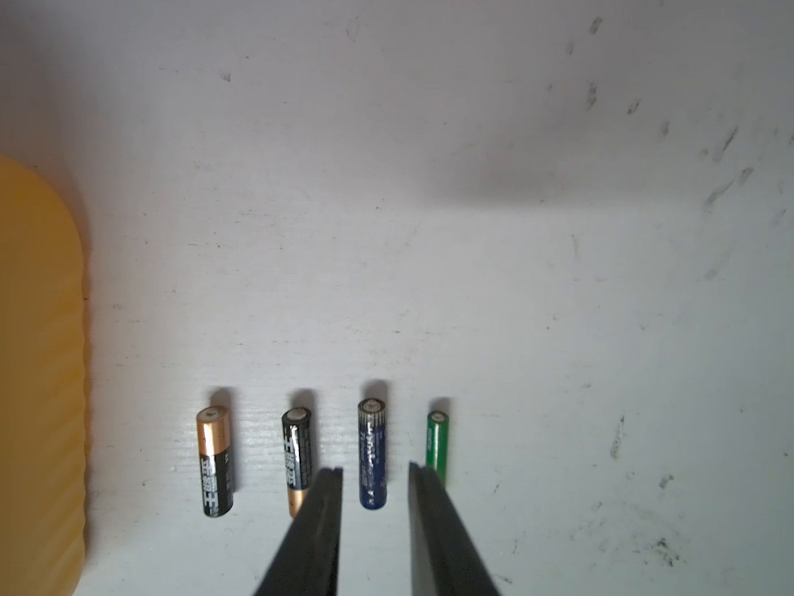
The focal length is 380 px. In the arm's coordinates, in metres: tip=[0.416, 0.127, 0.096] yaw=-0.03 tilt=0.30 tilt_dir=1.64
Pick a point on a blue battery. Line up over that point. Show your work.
Blue battery: at (372, 408)
Where the gripper would land: (377, 354)
Error right in the picture ≈ -0.001 m
Error up in the picture ≈ -0.021 m
Picture right, in the arm's axes = (cos(yaw), sin(yaw)) = (cos(-0.03), sin(-0.03)) = (1.000, -0.030)
Picture up, in the arm's axes = (-sin(yaw), cos(yaw)) = (0.030, 1.000)
Move = error right · picture right + error up · picture up = -0.001 · (1.000, -0.030) + (-0.021) · (0.030, 1.000) = (-0.002, -0.021) m
Goal = tip + move = (0.416, 0.127) + (-0.002, -0.021) = (0.414, 0.106) m
Length of the move = √((-0.002)² + (-0.021)²) = 0.021 m
Lined up already (within 0.02 m)? 0.021 ≥ 0.02, so no
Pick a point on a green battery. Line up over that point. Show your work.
Green battery: at (436, 420)
Where the gripper would land: (377, 354)
Error right in the picture ≈ 0.028 m
Error up in the picture ≈ -0.027 m
Picture right, in the arm's axes = (cos(yaw), sin(yaw)) = (cos(-0.03), sin(-0.03)) = (1.000, -0.030)
Picture up, in the arm's axes = (-sin(yaw), cos(yaw)) = (0.030, 1.000)
Move = error right · picture right + error up · picture up = 0.028 · (1.000, -0.030) + (-0.027) · (0.030, 1.000) = (0.027, -0.028) m
Goal = tip + move = (0.416, 0.127) + (0.027, -0.028) = (0.443, 0.099) m
Length of the move = √(0.027² + (-0.028)²) = 0.039 m
Lined up already (within 0.02 m)? 0.039 ≥ 0.02, so no
